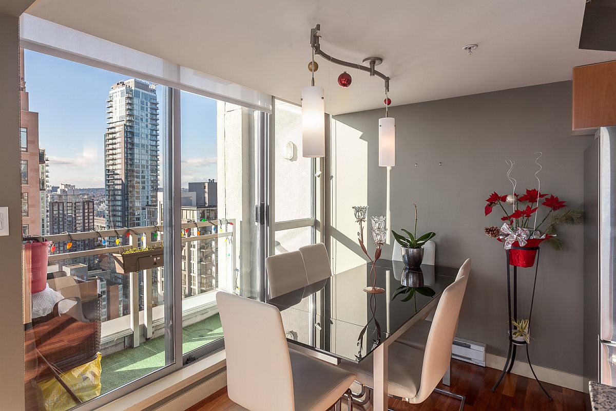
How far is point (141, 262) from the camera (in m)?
2.24
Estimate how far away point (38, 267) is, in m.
1.79
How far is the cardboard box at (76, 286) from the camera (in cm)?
194.4
